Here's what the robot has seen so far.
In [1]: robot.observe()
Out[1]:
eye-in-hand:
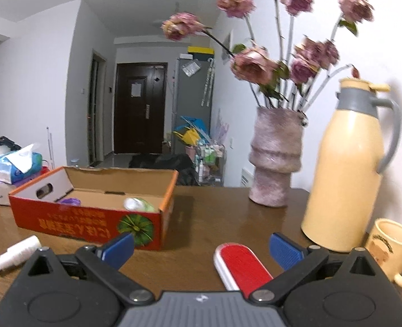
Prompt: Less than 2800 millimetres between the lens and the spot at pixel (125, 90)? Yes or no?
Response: No.

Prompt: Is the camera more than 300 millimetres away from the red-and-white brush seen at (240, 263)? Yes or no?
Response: No.

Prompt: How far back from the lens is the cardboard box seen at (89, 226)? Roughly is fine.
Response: Approximately 292 millimetres.

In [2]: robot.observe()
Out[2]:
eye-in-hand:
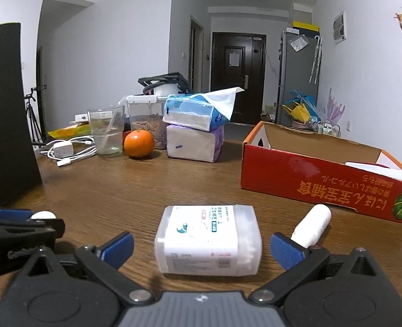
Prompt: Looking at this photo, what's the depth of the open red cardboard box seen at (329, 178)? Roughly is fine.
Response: Approximately 254 millimetres.

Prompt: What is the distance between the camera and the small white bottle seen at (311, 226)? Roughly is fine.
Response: Approximately 191 millimetres.

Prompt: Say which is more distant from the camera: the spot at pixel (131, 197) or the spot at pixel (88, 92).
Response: The spot at pixel (88, 92).

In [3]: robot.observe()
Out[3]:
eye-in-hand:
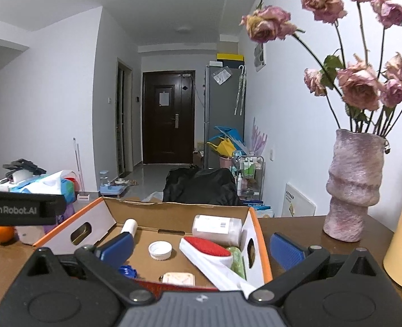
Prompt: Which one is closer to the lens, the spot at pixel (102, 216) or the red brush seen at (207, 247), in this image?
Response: The red brush seen at (207, 247).

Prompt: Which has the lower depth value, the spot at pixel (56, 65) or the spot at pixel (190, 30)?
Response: The spot at pixel (56, 65).

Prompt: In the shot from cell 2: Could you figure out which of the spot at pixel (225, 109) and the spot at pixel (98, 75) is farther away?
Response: The spot at pixel (98, 75).

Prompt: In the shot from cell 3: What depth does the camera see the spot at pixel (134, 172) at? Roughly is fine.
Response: Approximately 4003 millimetres.

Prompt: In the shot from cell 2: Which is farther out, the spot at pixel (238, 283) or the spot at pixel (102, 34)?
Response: The spot at pixel (102, 34).

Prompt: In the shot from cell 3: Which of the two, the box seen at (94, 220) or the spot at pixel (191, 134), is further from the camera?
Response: The spot at pixel (191, 134).

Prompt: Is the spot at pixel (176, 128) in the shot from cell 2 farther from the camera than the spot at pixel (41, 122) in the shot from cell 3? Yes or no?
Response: No.

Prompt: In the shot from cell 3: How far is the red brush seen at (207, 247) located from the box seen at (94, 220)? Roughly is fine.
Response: Approximately 250 millimetres.

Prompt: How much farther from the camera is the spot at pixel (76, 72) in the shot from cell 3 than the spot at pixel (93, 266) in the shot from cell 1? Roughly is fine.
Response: 2190 millimetres.

